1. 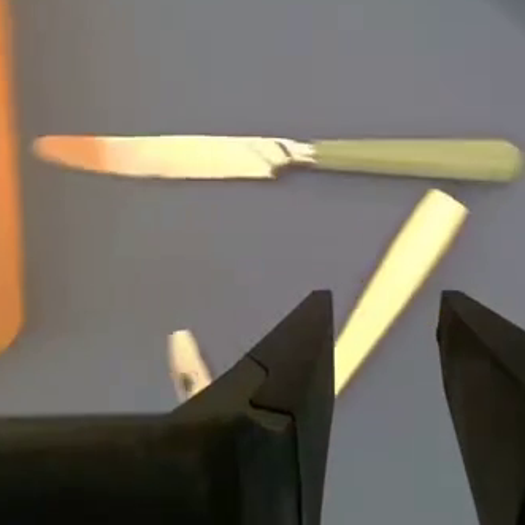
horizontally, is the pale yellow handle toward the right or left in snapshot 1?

right

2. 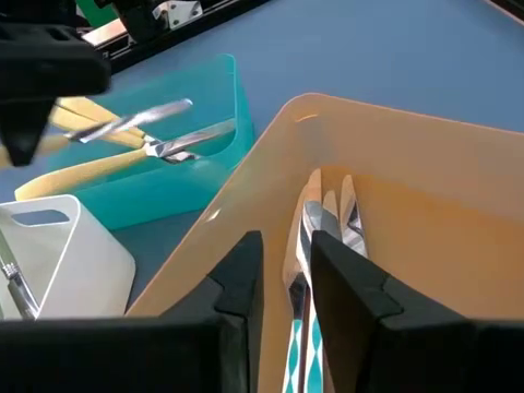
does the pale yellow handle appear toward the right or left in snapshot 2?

left

